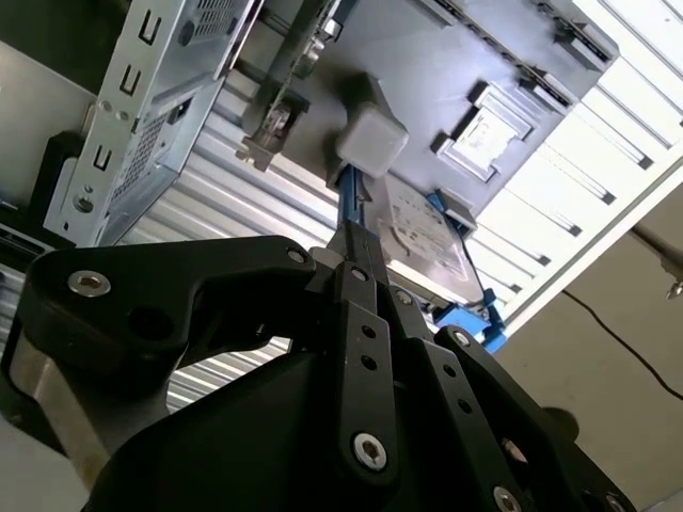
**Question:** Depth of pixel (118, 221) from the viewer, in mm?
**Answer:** Somewhere near 267 millimeters.

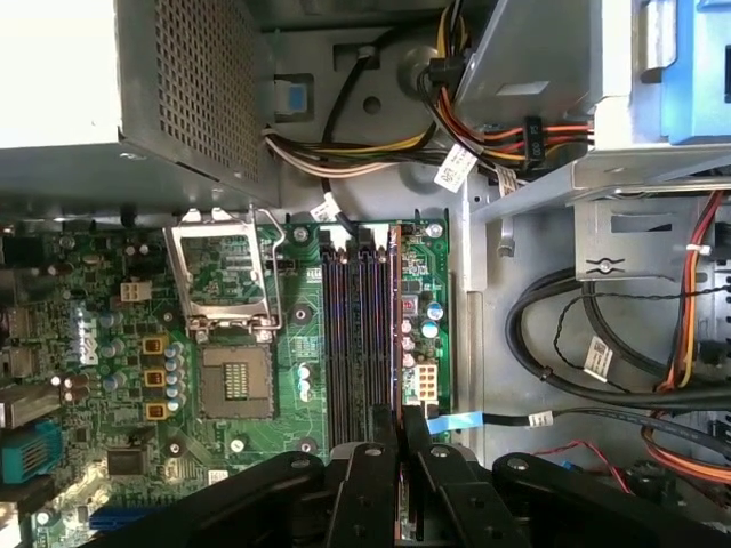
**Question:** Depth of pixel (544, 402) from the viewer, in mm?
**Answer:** Somewhere near 259 millimeters.

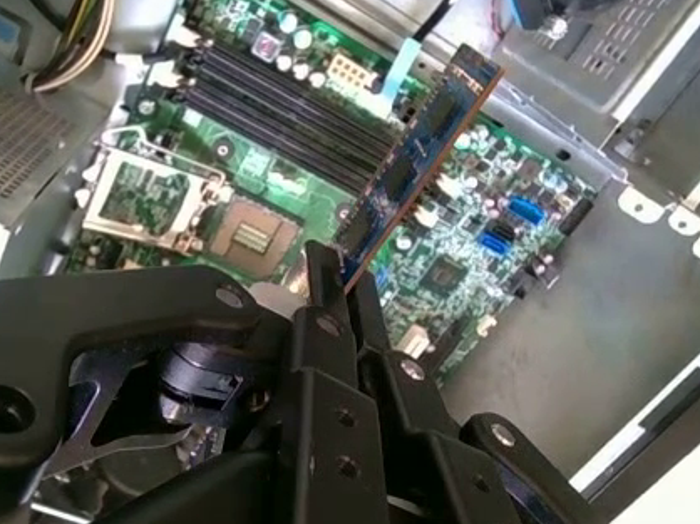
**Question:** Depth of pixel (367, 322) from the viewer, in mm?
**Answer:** Somewhere near 144 millimeters.

